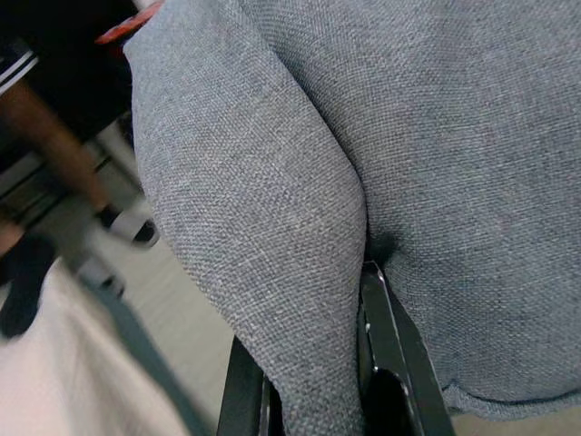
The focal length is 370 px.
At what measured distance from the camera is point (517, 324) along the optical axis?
83 mm

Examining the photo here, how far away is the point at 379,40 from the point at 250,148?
0.04 meters

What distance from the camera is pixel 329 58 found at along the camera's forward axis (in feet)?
0.30

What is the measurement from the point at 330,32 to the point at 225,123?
3.5 centimetres

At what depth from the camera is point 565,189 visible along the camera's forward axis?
0.260 feet

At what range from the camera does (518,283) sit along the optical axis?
8.0 centimetres

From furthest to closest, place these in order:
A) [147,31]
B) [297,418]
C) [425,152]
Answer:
[147,31]
[425,152]
[297,418]

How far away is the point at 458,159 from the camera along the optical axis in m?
0.08

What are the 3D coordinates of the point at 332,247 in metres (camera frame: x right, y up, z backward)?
(0.007, -0.006, -0.070)

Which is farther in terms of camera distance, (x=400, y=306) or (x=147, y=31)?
(x=147, y=31)

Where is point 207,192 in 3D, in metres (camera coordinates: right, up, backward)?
(-0.017, 0.005, -0.074)

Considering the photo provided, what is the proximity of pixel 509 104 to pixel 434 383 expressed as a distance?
0.201ft

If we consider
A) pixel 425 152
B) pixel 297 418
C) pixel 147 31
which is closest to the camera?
pixel 297 418

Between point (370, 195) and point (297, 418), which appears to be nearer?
point (297, 418)

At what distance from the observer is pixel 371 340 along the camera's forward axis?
0.07m

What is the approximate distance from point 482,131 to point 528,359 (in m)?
0.05

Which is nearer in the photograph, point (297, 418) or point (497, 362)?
point (297, 418)

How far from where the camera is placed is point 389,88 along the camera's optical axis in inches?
3.24

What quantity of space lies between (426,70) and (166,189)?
0.205 feet

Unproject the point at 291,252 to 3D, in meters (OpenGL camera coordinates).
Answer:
(0.000, -0.006, -0.066)

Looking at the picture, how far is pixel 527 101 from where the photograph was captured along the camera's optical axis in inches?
3.17

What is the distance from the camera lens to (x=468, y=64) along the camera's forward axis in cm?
8.4
